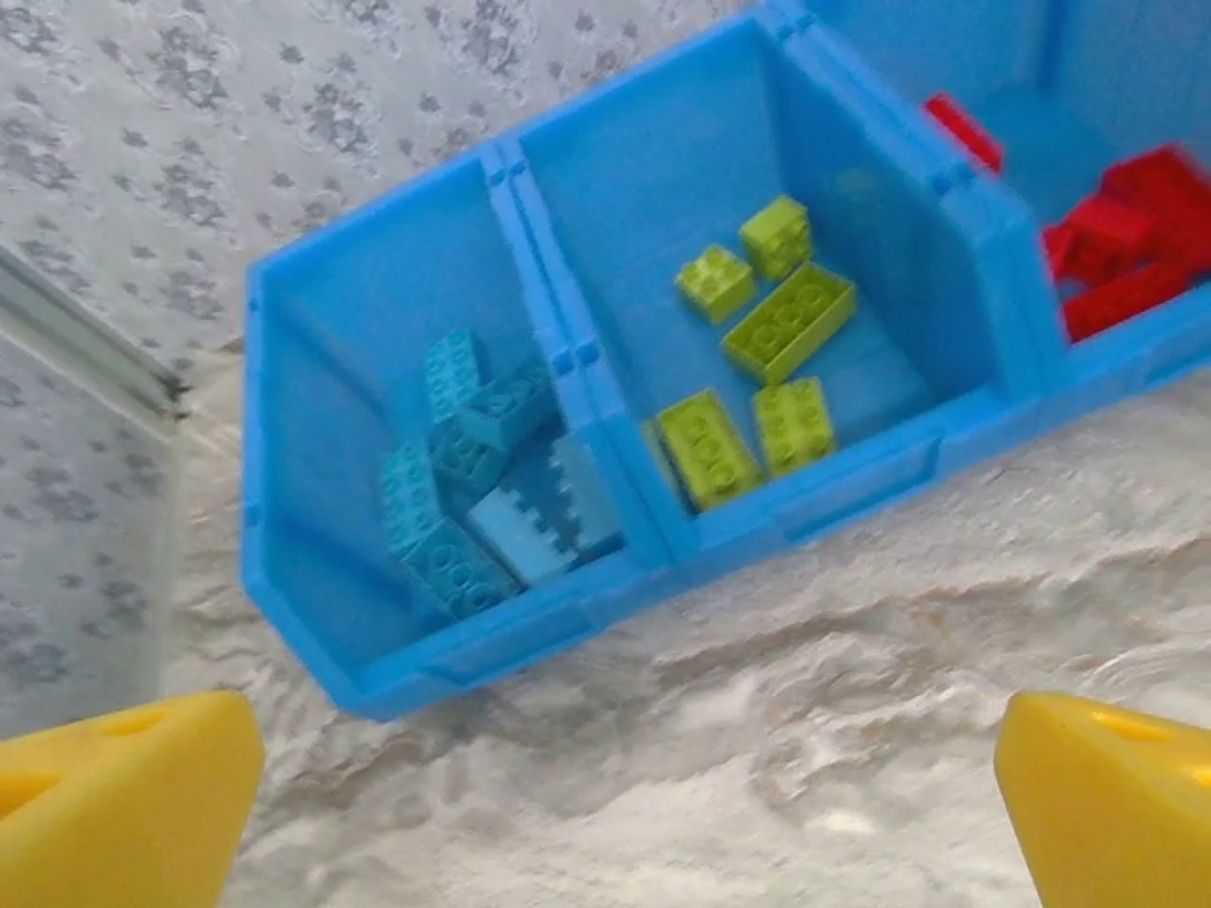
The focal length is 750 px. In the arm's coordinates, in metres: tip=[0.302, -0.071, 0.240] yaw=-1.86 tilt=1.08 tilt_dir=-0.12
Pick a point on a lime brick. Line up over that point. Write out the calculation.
Lime brick: pixel (791, 411)
Where the gripper would land: (817, 886)
Gap right in the image ≈ 0.018 m (measured in the arm's xy plane; from this camera angle, the point appears left of the landing spot)
Gap up in the image ≈ 0.197 m
Image right, in the arm's axes = (cos(yaw), sin(yaw)) = (cos(-1.86), sin(-1.86)) = (-0.285, -0.958)
Image up, in the arm's axes = (-sin(yaw), cos(yaw)) = (0.958, -0.285)
Move = gap right × image right + gap up × image up = 0.018 × (-0.285, -0.958) + 0.197 × (0.958, -0.285) = (0.184, -0.073) m
New position = tip + move = (0.302, -0.071) + (0.184, -0.073) = (0.486, -0.144) m
Length of the move = √(0.184² + (-0.073)²) = 0.198 m
Already lined up (within 0.02 m)? 0.198 ≥ 0.02, so no
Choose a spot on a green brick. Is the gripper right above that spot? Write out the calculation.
Green brick: pixel (791, 322)
Where the gripper would land: (817, 886)
Gap right in the image ≈ 0.027 m (measured in the arm's xy plane; from this camera angle, the point appears left of the landing spot)
Gap up in the image ≈ 0.243 m
Image right, in the arm's axes = (cos(yaw), sin(yaw)) = (cos(-1.86), sin(-1.86)) = (-0.285, -0.958)
Image up, in the arm's axes = (-sin(yaw), cos(yaw)) = (0.958, -0.285)
Move = gap right × image right + gap up × image up = 0.027 × (-0.285, -0.958) + 0.243 × (0.958, -0.285) = (0.225, -0.095) m
New position = tip + move = (0.302, -0.071) + (0.225, -0.095) = (0.527, -0.166) m
Length of the move = √(0.225² + (-0.095)²) = 0.244 m
Lined up (within 0.02 m)? 0.244 ≥ 0.02, so no
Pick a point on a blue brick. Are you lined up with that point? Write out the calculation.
Blue brick: pixel (447, 558)
Where the gripper would land: (817, 886)
Gap right in the image ≈ -0.157 m
Gap up in the image ≈ 0.144 m
Image right, in the arm's axes = (cos(yaw), sin(yaw)) = (cos(-1.86), sin(-1.86)) = (-0.285, -0.958)
Image up, in the arm's axes = (-sin(yaw), cos(yaw)) = (0.958, -0.285)
Move = gap right × image right + gap up × image up = -0.157 × (-0.285, -0.958) + 0.144 × (0.958, -0.285) = (0.183, 0.109) m
New position = tip + move = (0.302, -0.071) + (0.183, 0.109) = (0.485, 0.038) m
Length of the move = √(0.183² + 0.109²) = 0.213 m
Lined up (within 0.02 m)? 0.213 ≥ 0.02, so no
